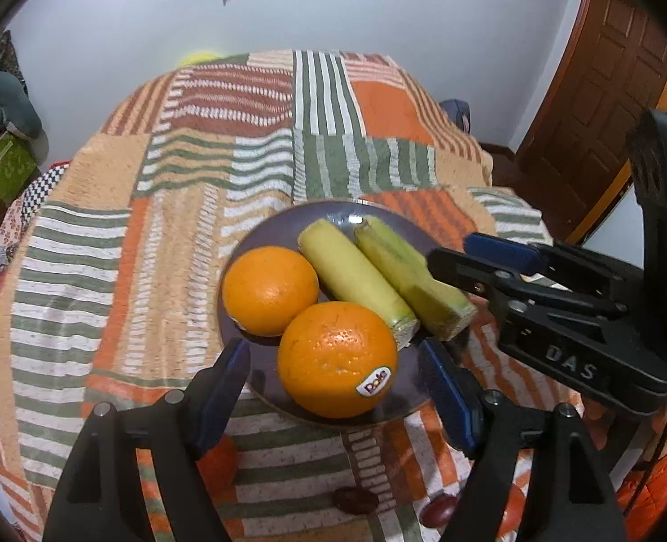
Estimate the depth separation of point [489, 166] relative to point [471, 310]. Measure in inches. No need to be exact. About 11 inches.
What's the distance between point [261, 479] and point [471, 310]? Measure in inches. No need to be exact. About 7 inches.
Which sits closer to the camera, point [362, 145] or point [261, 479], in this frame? Point [261, 479].
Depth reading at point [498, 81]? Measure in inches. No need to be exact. About 47 inches.
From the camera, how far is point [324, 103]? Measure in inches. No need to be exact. About 15 inches.
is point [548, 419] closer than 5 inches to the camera Yes.
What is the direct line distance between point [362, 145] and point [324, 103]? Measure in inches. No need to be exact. About 4 inches.
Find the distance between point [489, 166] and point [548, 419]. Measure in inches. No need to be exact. About 20 inches.
